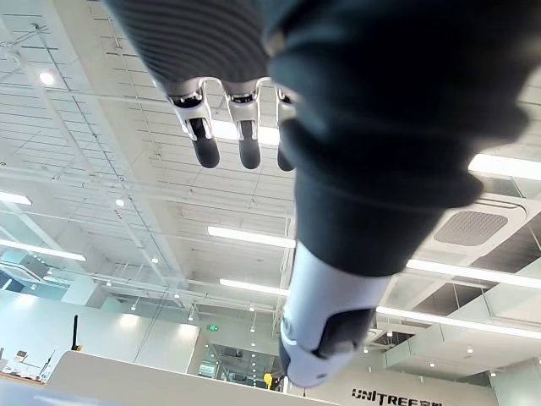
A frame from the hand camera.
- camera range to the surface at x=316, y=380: 10.0 centimeters
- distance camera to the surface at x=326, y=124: 4.7 centimeters
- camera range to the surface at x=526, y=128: 4.7 centimeters
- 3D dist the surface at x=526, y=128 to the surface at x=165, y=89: 10.0 centimeters
